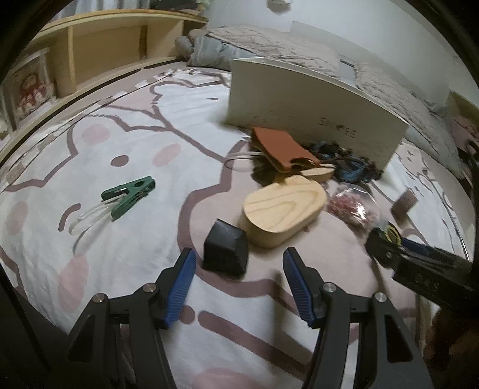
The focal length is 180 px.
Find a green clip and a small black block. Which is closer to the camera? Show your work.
Green clip: at (137, 189), depth ≈ 13.9 cm
Small black block: at (225, 255), depth ≈ 11.1 cm
Comparison: 11.1 < 13.9
Closer to the camera: small black block
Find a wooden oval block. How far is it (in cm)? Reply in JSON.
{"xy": [281, 208], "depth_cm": 14.0}
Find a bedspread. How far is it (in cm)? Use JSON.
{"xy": [240, 332], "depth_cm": 9.4}
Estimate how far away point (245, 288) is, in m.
0.115
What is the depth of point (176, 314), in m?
0.074
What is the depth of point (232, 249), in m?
0.109
